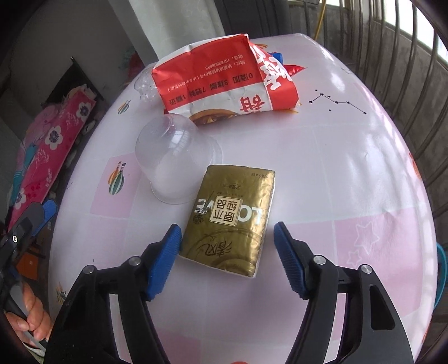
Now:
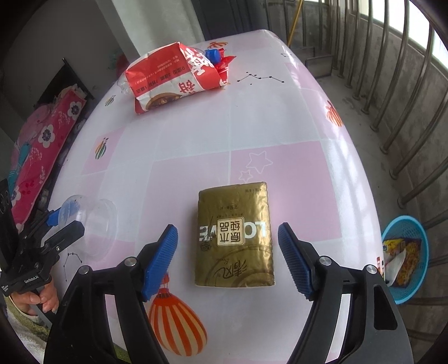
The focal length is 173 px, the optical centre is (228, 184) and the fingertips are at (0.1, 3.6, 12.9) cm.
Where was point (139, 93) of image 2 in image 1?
[173, 105]
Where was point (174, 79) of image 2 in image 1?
[233, 91]
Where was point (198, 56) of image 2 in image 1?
[271, 61]
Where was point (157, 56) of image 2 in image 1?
[207, 52]
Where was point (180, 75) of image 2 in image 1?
[245, 85]
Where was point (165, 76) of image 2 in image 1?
[219, 84]
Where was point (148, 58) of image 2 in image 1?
[190, 52]
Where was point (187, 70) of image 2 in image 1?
[257, 80]
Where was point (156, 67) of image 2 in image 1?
[203, 69]
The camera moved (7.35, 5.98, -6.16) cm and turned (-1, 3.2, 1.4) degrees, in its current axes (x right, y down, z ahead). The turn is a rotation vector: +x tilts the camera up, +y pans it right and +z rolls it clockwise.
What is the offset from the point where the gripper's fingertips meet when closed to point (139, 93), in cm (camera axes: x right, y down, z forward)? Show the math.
Same point in image 1: (173, 105)
Lens distortion: too large to triangulate
Estimated depth ≈ 22.5 cm
Right of the camera ≈ -14.5 cm
Down from the camera ≈ -14.7 cm
Offset = (right, down, depth) - fingertips = (-14.5, -14.7, 22.5) - (0.1, 3.6, 12.9) = (-14.6, -18.3, 9.6) cm
Between the fingers? no
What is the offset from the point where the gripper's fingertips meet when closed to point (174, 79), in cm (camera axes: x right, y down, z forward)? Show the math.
Same point in image 1: (233, 91)
Lens distortion: too large to triangulate
Estimated depth ≈ 20.8 cm
Right of the camera ≈ -8.0 cm
Down from the camera ≈ -15.1 cm
Offset = (right, down, depth) - fingertips = (-8.0, -15.1, 20.8) - (0.1, 3.6, 12.9) = (-8.1, -18.7, 7.9) cm
Between the fingers? no
